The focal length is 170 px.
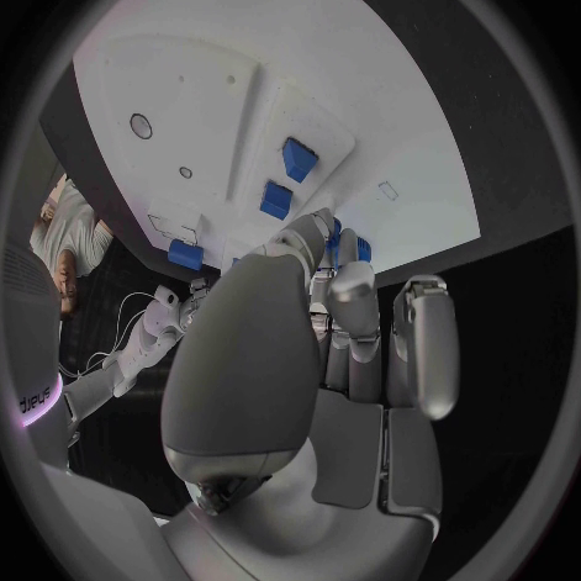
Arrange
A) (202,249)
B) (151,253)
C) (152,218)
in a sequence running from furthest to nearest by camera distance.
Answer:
1. (151,253)
2. (202,249)
3. (152,218)

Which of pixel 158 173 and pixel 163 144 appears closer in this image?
pixel 163 144

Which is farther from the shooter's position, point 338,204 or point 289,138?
point 338,204

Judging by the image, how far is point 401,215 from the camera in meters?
0.13

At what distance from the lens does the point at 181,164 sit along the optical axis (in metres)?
0.11

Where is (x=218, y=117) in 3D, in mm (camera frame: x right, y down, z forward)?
(-45, -87, 79)

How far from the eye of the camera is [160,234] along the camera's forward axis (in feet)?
0.81

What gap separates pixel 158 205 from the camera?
0.517 ft

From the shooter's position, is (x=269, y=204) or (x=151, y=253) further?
(x=151, y=253)

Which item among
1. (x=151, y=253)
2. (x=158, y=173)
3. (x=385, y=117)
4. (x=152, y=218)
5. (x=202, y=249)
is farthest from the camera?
(x=151, y=253)

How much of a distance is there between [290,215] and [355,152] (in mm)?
76

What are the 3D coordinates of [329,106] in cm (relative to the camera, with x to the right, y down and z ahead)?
(2.2, -8.5, 7.3)

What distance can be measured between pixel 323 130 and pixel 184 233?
0.657 feet

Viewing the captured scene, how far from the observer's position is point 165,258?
0.38m

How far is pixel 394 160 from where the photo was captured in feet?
0.29

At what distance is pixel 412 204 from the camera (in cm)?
11.4

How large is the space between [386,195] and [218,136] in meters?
0.13

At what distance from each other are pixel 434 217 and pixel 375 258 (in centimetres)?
8.9

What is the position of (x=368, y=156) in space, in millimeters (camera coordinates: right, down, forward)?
(53, -74, 93)

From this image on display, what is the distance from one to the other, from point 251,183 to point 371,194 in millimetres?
100

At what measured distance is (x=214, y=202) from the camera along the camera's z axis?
163mm

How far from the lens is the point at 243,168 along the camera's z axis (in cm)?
12.3

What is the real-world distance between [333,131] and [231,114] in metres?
0.06
